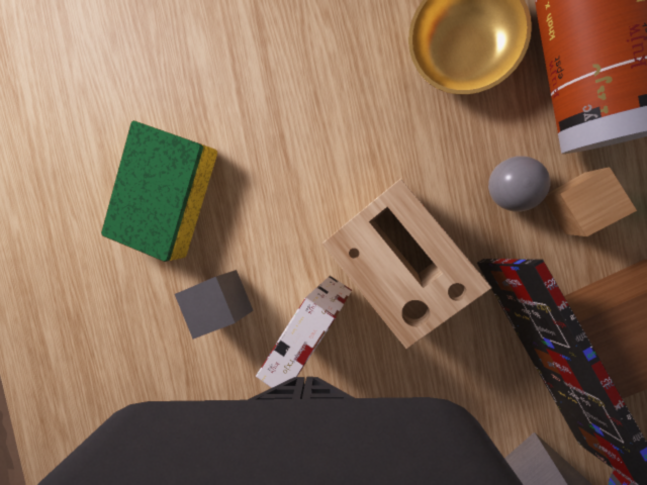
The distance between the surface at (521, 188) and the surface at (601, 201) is 5.6 cm.
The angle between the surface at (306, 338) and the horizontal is 0 degrees.
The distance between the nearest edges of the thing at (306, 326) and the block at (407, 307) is 1.8 cm.
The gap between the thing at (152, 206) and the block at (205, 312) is 3.1 cm.
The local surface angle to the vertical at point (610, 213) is 90 degrees.
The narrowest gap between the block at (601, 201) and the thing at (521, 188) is 0.5 cm.
